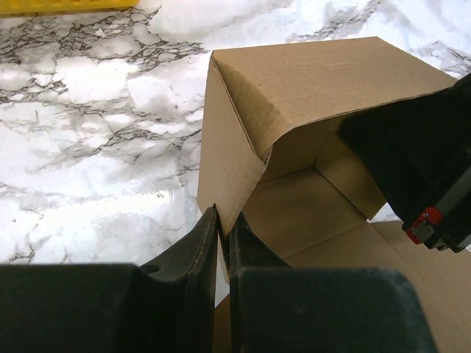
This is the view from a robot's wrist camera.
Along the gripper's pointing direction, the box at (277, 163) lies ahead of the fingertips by 6.7 cm.
